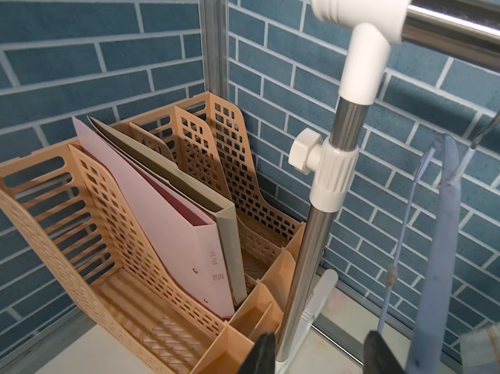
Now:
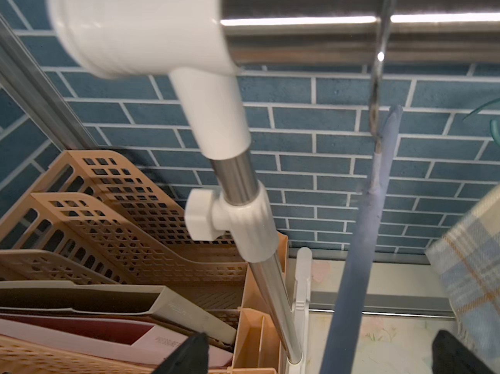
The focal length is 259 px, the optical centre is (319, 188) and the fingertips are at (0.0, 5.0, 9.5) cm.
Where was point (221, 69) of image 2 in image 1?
[391, 36]
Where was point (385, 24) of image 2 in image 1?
out of view
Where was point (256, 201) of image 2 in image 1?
[351, 152]
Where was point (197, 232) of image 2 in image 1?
[294, 157]
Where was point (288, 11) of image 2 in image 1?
[456, 14]
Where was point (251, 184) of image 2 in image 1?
[353, 138]
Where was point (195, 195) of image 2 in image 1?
[306, 132]
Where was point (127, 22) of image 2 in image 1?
out of view
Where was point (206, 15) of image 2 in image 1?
out of view
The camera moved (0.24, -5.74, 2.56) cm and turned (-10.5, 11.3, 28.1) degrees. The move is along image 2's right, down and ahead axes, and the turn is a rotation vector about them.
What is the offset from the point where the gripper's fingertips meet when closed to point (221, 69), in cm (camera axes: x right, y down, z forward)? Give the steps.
In image 1: (391, 36)
Lens distortion: small
Without the rotation = (391, 36) rotated by (10.5, -11.3, -28.1) degrees = (244, -40)
Parallax in y = -40 - 69 = -109 px
Pixels from centre = -40 - 188 = -228 px
Depth = (focal length × move down - pixels from centre × move ahead) / parallax = (259 × (-5.74) - (-228) × 2.56) / (-109) = (-1486.66 - (-583.68)) / (-109) = -902.98 / (-109) = 8.3 cm
Right of the camera ≈ -3.1 cm
Down from the camera ≈ -3.6 cm
Offset = (right, down, depth) - fingertips = (-3.1, -3.6, 8.3) - (0.0, 5.0, 9.5) = (-3.1, -8.6, -1.2) cm
Between the fingers? no
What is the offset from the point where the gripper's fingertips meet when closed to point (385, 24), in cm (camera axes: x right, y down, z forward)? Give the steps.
In image 1: out of view, so can't triangulate
Estimated depth ≈ 7.7 cm
Right of the camera ≈ 2.0 cm
Down from the camera ≈ -4.6 cm
Offset = (right, down, depth) - fingertips = (2.0, -4.6, 7.7) - (0.0, 5.0, 9.5) = (2.0, -9.6, -1.8) cm
Between the fingers? no
